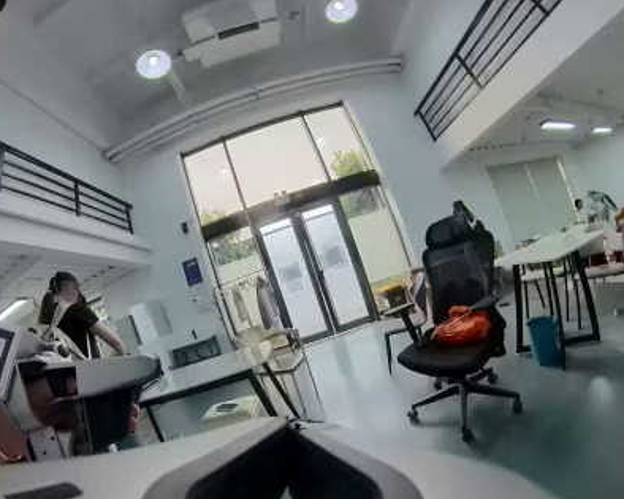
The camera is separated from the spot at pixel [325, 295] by 14.1 feet.
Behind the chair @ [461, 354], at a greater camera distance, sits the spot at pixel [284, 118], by 12.5 feet.
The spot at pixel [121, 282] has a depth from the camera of 12.3 feet.
